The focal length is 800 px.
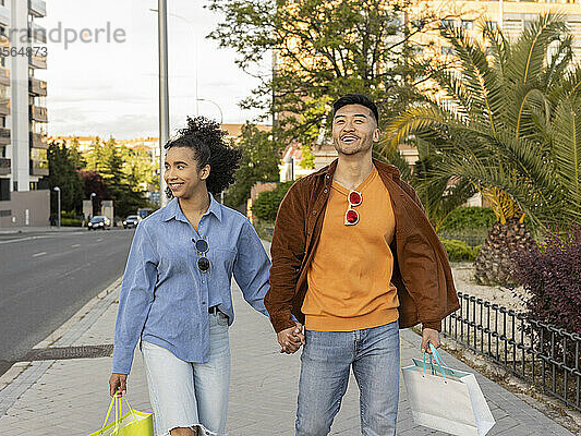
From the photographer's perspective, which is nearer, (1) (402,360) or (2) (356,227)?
(2) (356,227)

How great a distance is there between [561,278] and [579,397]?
34.1 inches

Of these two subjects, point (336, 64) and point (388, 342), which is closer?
point (388, 342)

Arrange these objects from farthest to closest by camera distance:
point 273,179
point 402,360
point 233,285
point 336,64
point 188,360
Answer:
point 273,179 → point 336,64 → point 233,285 → point 402,360 → point 188,360

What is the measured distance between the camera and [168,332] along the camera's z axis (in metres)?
3.43

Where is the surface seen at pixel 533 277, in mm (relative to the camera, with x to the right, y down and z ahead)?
(1923, 470, 6299)

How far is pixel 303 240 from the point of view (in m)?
3.53

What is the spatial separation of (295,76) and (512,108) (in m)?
10.0

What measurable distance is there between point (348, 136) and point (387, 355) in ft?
3.23

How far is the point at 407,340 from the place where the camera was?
8.67 metres

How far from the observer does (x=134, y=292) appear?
136 inches

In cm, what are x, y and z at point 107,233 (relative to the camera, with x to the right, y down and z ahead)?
(-1250, 108, 5450)

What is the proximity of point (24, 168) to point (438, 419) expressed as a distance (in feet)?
248

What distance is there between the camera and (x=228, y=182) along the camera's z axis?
417 centimetres

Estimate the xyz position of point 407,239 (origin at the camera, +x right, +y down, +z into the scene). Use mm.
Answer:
(512, 93, 3496)

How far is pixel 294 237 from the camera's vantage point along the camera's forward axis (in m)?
3.54

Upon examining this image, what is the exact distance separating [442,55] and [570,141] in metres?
17.7

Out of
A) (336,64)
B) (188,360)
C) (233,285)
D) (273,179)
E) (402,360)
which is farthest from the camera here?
(273,179)

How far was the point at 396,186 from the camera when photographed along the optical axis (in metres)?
3.58

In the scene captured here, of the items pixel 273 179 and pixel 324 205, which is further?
pixel 273 179

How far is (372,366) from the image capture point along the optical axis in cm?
351

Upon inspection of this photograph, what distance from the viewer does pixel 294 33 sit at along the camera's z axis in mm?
22093

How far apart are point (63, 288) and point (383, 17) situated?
1128 centimetres
